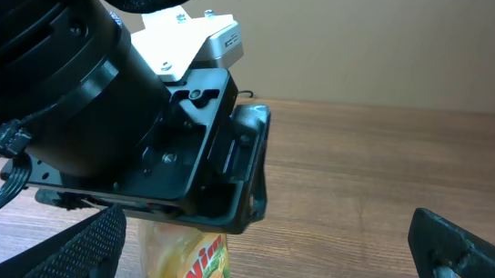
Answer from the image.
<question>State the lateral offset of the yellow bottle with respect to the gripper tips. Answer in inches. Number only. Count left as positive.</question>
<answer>1.8</answer>
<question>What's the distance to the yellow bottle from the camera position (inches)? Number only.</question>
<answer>6.5</answer>
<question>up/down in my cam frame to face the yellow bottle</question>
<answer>down</answer>
